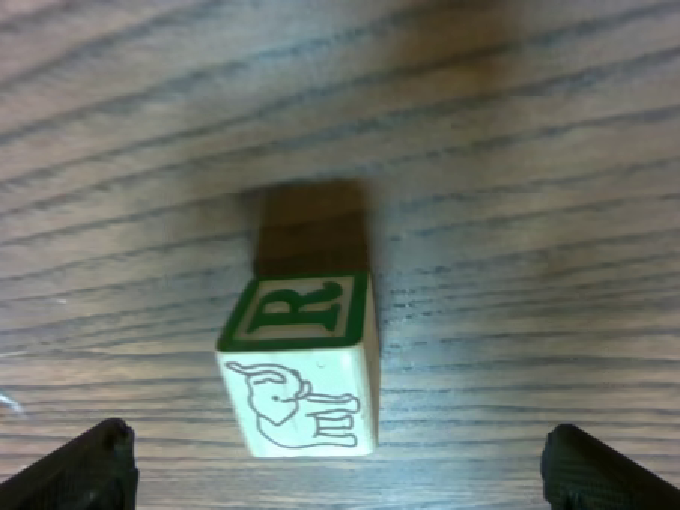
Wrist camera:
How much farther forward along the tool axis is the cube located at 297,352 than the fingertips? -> 0.6 cm.
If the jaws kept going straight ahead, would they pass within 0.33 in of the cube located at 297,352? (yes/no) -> No.
